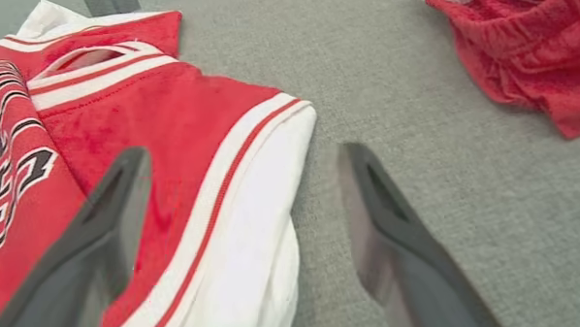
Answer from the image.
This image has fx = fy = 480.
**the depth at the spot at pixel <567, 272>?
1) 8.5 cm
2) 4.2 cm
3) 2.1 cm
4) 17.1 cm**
4

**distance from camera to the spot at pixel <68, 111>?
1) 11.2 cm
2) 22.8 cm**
2

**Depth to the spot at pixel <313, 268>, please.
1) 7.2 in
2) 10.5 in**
1

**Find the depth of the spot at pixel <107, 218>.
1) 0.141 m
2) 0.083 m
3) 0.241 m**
2

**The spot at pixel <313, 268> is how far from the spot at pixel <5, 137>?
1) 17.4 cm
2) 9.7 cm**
1

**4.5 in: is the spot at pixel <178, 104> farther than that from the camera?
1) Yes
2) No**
1

